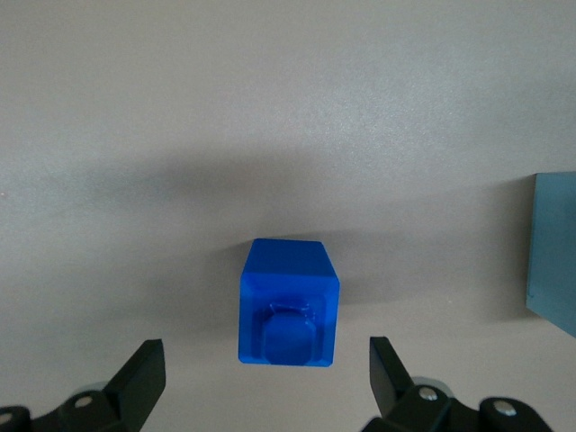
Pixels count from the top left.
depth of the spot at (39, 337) 23.8 cm from the camera.
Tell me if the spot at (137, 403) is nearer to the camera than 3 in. nope
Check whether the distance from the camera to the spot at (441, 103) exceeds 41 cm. nope
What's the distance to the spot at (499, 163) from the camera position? The depth is 21.7 cm.
